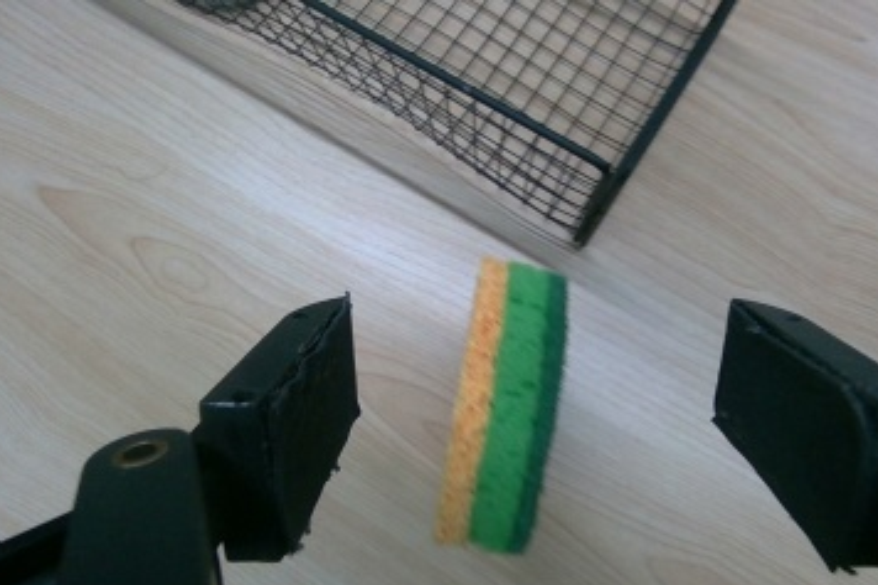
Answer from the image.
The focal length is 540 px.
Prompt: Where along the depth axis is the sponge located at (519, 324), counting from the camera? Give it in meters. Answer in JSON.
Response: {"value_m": 0.161}

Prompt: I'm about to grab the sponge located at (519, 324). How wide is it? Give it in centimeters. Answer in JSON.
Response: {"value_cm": 2.9}

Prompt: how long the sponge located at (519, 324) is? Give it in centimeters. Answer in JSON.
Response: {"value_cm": 8.2}

